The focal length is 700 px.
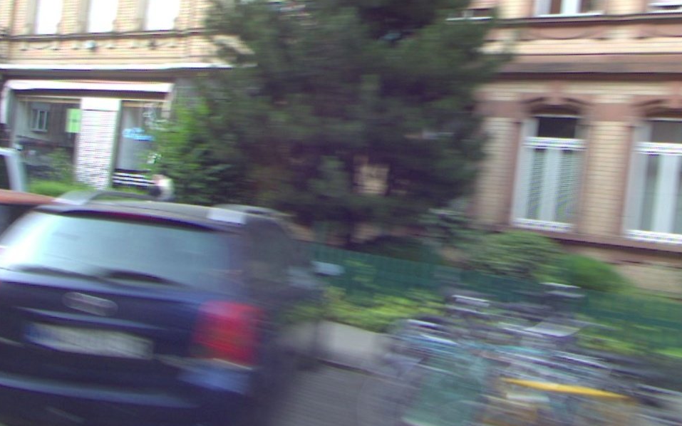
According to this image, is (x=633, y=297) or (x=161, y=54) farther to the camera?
(x=161, y=54)

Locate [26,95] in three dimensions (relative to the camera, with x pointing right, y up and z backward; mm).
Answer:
(-8582, 3058, -19610)

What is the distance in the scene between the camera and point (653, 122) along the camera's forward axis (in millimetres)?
11685

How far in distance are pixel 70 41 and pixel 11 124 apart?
2922 millimetres

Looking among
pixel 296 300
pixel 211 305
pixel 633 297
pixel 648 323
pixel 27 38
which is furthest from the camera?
pixel 27 38

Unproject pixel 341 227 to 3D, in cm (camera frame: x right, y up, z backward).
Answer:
(2, -20, -1009)

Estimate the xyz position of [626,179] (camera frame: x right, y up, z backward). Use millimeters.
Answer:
(4755, 531, -11576)

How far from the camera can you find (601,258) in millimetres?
11645

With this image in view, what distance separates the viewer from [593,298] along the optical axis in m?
9.19

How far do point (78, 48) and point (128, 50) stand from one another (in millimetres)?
1838

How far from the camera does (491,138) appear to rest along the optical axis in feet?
41.0

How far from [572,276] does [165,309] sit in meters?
7.07

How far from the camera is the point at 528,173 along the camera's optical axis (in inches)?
500

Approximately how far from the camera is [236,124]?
1103 centimetres

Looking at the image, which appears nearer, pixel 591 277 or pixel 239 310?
pixel 239 310

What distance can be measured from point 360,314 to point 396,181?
2242 mm

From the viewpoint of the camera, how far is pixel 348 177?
1076cm

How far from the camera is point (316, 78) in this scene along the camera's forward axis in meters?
10.0

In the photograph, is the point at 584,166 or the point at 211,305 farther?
the point at 584,166

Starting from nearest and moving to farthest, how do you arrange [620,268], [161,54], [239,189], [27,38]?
[620,268] < [239,189] < [161,54] < [27,38]

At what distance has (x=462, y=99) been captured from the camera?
10.2 meters

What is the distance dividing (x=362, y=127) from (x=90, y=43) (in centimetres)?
1130

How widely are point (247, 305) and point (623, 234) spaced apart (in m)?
9.29
